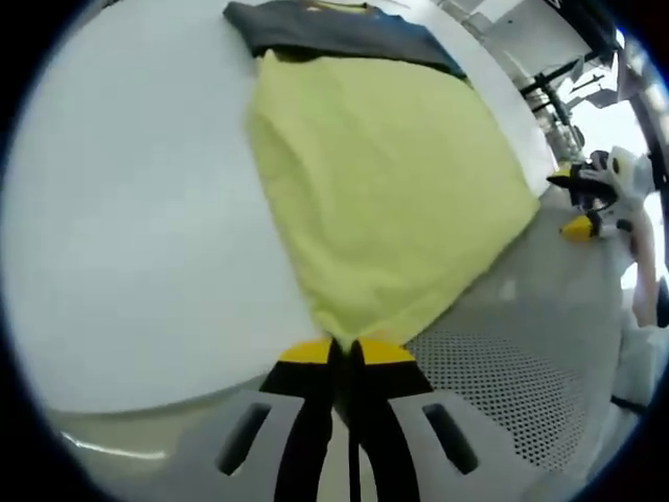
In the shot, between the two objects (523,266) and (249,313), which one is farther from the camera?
(523,266)

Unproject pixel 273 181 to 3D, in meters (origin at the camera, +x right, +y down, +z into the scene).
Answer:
(-0.040, -0.037, 0.119)

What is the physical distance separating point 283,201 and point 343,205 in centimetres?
3.6

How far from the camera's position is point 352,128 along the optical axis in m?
0.144

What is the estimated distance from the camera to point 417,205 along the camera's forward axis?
6.06 inches

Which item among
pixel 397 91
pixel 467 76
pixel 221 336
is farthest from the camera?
pixel 467 76

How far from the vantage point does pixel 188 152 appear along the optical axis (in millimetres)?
104

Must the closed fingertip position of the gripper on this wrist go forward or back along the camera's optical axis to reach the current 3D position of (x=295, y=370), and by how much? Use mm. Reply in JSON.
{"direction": "back", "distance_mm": 44}

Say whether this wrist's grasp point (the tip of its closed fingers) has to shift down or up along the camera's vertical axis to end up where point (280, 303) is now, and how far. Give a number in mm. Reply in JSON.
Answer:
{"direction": "up", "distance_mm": 19}

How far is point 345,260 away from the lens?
0.128m

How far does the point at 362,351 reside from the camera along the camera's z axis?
9.8 cm

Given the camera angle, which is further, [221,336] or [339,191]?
[339,191]

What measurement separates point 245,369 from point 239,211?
88 millimetres

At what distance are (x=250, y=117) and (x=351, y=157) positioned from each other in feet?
0.243

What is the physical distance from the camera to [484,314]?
0.581 feet

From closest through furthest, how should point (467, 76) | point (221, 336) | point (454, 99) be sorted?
point (221, 336), point (454, 99), point (467, 76)

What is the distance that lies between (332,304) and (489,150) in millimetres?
266

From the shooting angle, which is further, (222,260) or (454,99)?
(454,99)

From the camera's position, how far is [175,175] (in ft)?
0.329

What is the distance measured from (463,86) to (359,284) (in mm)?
338

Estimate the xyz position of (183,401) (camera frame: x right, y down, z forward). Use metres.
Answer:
(-0.095, 0.093, 0.081)

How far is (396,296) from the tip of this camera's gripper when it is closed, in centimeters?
4.3

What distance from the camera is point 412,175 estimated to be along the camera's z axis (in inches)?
6.17

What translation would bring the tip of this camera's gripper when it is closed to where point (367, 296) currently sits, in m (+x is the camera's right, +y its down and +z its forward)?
(0.017, -0.020, 0.005)

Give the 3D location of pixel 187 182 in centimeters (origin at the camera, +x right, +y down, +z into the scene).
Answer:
(-9.1, -3.7, 10.3)

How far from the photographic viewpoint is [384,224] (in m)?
0.141

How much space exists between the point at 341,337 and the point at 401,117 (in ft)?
0.583
